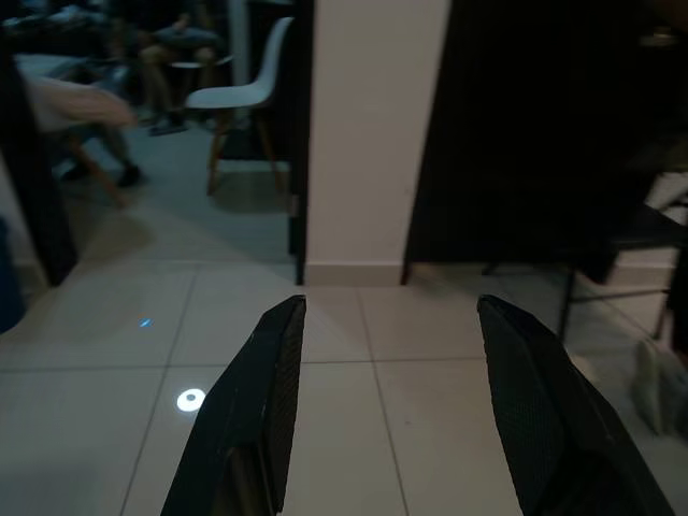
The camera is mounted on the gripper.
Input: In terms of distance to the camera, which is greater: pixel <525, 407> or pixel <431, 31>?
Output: Pixel <431, 31>.
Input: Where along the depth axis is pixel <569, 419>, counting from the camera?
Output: 6.8 centimetres.
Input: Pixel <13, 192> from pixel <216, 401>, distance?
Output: 130.0 centimetres.
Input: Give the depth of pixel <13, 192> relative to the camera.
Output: 107.9 centimetres.
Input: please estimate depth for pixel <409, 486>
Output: 85.4 centimetres.
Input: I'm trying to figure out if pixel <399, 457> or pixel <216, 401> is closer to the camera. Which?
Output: Pixel <216, 401>.
